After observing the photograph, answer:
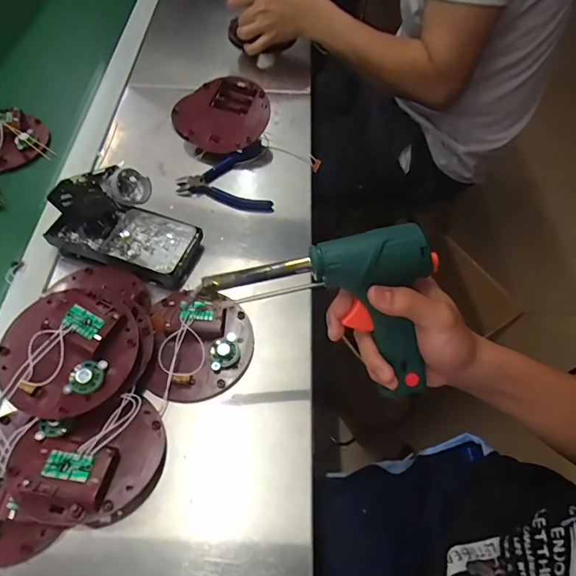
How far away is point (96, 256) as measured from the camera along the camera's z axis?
49.5 centimetres

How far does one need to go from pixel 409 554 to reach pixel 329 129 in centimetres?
85.5

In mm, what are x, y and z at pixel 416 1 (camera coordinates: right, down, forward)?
(205, -455, 683)

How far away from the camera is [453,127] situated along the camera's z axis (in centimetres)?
79.2

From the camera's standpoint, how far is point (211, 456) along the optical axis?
1.767 feet

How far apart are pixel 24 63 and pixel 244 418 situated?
4.220ft

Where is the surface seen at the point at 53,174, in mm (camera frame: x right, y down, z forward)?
(-335, -163, 615)

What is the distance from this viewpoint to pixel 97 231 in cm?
50.5

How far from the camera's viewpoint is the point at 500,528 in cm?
44.2

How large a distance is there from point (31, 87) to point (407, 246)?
1.42 meters

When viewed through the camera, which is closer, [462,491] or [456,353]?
[456,353]

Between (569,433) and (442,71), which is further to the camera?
(442,71)

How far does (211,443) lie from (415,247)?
1.224 feet

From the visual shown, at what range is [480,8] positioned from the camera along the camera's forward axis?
1.912 ft

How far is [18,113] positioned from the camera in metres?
0.63

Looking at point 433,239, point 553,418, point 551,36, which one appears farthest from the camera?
point 433,239

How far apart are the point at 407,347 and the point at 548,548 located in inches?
7.47

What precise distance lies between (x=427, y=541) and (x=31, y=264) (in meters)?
0.54

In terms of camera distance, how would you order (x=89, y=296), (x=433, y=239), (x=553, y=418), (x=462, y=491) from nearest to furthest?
(x=553, y=418), (x=89, y=296), (x=462, y=491), (x=433, y=239)

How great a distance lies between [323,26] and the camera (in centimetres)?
73.2

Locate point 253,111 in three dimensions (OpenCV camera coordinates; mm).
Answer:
(-50, -252, 615)

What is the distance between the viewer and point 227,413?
1.807ft
